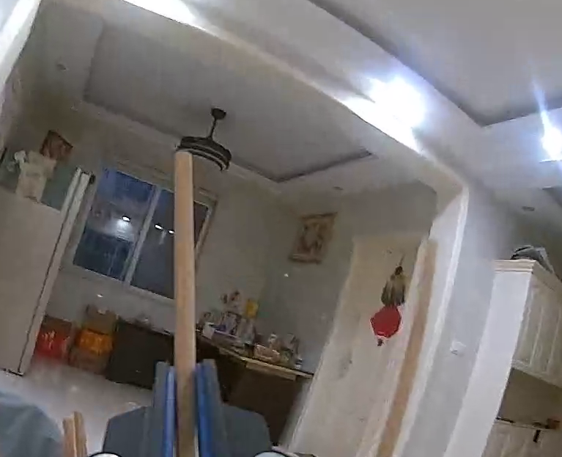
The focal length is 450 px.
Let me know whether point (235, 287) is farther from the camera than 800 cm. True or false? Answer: False.
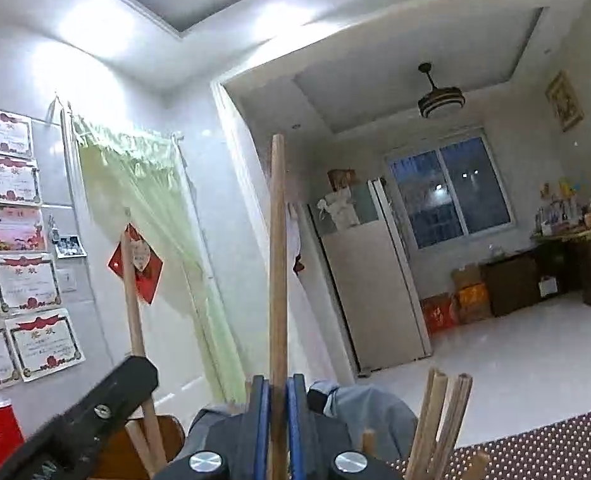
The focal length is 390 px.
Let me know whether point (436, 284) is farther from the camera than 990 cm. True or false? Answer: False.
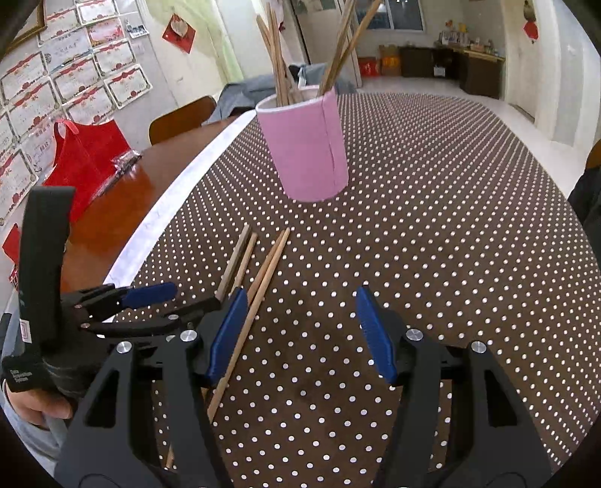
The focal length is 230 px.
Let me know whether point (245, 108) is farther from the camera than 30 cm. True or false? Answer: True.
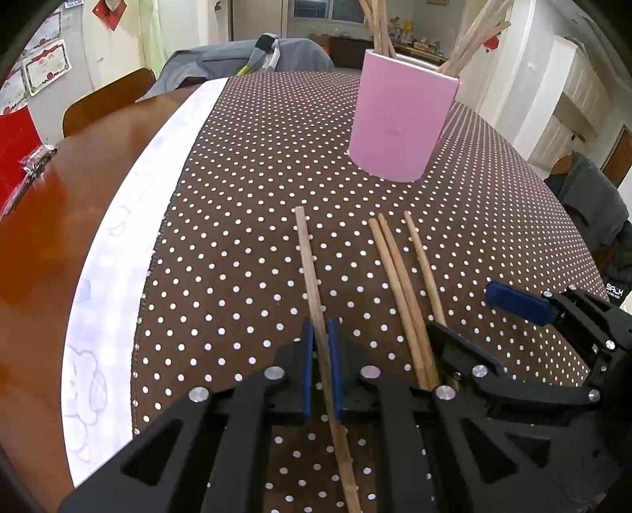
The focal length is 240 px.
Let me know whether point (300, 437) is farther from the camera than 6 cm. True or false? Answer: True.
